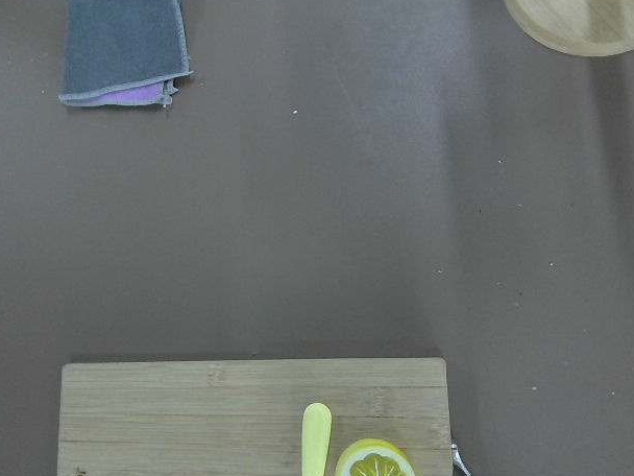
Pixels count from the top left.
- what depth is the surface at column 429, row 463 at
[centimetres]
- 35.6 centimetres.
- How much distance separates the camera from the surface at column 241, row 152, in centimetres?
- The surface at column 241, row 152 sits about 44.2 centimetres away.
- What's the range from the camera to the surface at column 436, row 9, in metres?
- That's 0.426 metres.
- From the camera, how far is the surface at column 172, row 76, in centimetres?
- Estimated at 46.0 centimetres.
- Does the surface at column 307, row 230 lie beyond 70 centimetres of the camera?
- No
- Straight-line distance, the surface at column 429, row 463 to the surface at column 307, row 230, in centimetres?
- It comes to 20.7 centimetres.
